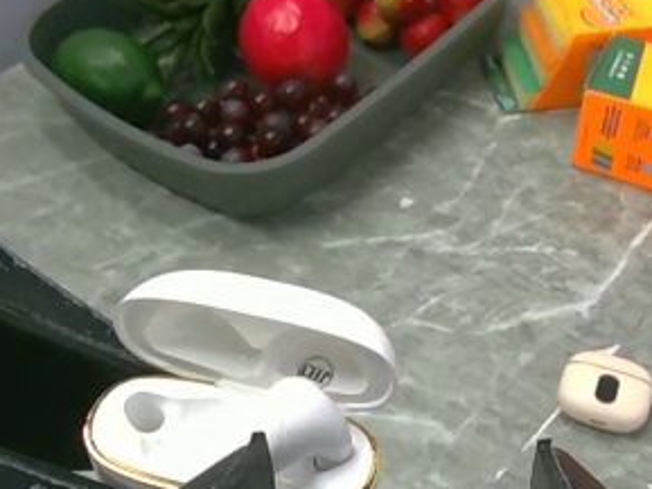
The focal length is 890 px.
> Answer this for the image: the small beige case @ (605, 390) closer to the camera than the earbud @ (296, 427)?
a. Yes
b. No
b
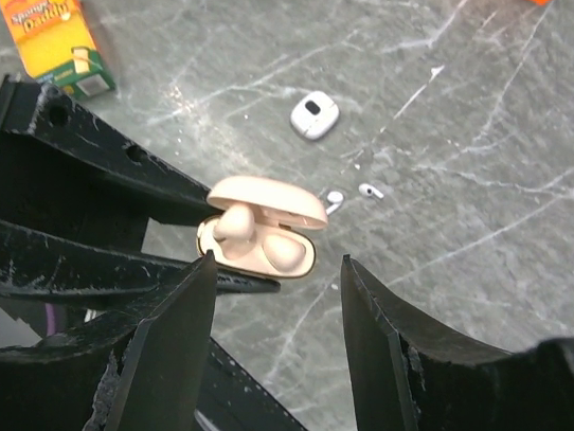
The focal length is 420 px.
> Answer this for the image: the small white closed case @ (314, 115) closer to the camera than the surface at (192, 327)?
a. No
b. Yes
a
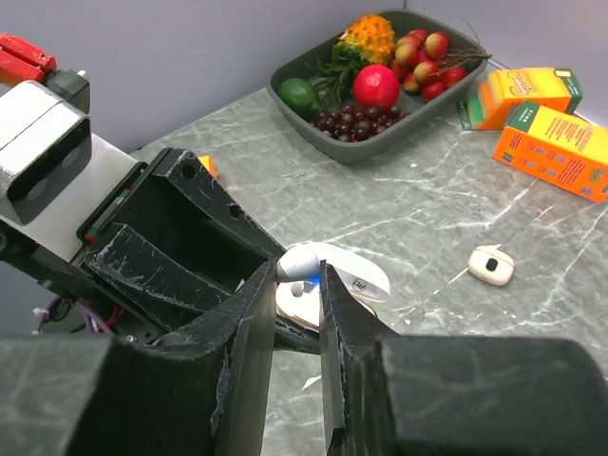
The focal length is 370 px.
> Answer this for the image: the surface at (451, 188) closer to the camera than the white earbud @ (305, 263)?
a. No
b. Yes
a
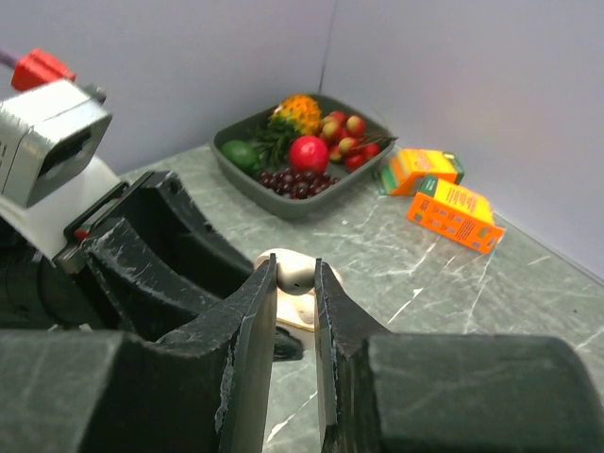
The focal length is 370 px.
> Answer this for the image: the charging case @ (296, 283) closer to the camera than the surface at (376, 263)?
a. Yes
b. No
a
